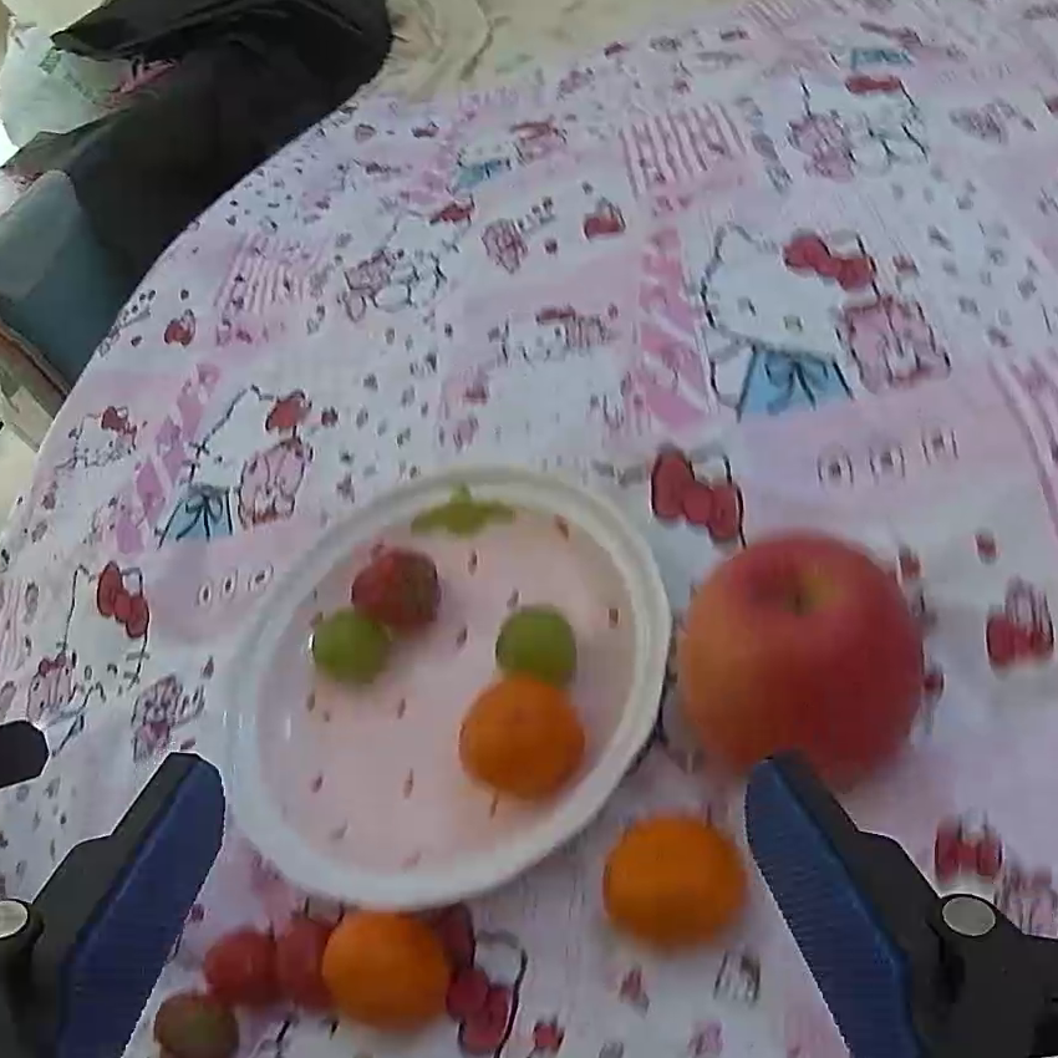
<question>If only a small patch of counter is free, is the plate at pixel <351, 787> the worse one to put there rather than the orange at pixel <676, 883>?</question>
<answer>Yes.</answer>
<question>If the picture loses rows of pixels from its bottom, does the apple outlast the orange at pixel <676, 883>?</question>
<answer>Yes.</answer>
<question>Which half of the photo should I crop off to remove the apple, left or right?</question>
<answer>Right.</answer>
